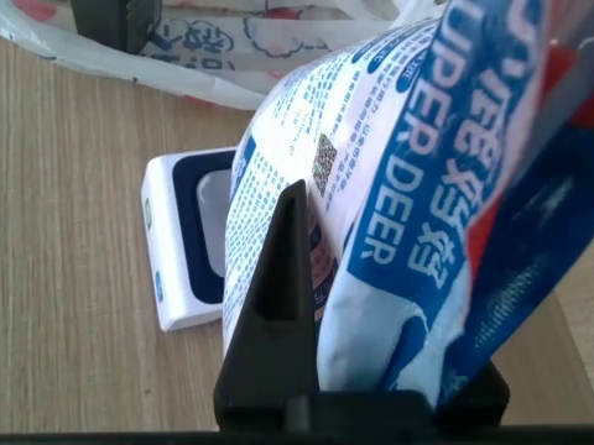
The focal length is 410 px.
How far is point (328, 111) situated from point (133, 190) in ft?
0.694

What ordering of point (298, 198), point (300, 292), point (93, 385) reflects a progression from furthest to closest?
point (93, 385) → point (298, 198) → point (300, 292)

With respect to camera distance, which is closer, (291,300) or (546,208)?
(546,208)

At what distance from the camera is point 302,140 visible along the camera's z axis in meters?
0.117

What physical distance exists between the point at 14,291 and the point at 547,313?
1.382 ft

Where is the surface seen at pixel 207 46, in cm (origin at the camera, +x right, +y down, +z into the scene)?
(-7.4, -14.6, 33.1)

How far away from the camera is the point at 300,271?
0.087 metres

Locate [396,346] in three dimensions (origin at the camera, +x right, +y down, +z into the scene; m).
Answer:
(0.016, 0.020, 0.066)

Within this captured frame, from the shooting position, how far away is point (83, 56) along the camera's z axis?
235mm

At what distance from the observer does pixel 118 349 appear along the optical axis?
24.3cm

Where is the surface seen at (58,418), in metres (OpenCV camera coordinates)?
(-0.131, 0.109, 0.222)

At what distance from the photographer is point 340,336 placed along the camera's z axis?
67 mm

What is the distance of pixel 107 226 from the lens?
26.4cm

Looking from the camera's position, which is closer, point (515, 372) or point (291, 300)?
point (291, 300)

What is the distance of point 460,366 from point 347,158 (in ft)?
0.160

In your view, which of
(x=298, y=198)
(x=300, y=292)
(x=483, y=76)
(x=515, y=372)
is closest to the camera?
(x=483, y=76)

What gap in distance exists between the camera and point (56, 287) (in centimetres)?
24.2

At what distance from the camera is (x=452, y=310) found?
0.199 ft

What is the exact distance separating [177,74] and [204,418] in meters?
0.221

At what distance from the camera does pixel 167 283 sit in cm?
21.9

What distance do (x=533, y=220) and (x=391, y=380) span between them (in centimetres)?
3.4

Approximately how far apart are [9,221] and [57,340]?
0.079 metres

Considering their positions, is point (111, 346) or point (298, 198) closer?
point (298, 198)
